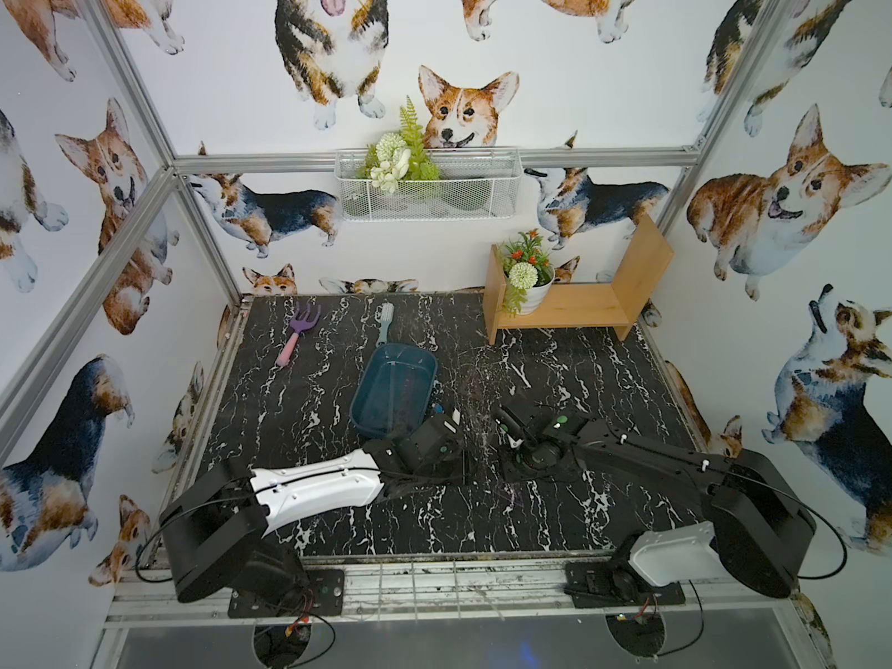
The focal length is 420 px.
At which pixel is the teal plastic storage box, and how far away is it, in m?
(394, 388), 1.029 m
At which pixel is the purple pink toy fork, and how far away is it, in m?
(300, 324), 1.175 m
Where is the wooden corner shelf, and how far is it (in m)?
(636, 270), 1.076 m
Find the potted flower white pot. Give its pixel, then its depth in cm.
(528, 268), 96.1 cm
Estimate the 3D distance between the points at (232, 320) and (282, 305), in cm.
16.5
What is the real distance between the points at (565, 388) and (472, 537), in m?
0.426
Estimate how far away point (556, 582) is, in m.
0.772
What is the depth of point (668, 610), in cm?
73.6
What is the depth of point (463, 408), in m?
0.996
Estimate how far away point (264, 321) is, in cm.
118.7
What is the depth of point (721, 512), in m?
0.433
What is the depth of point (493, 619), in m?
0.735
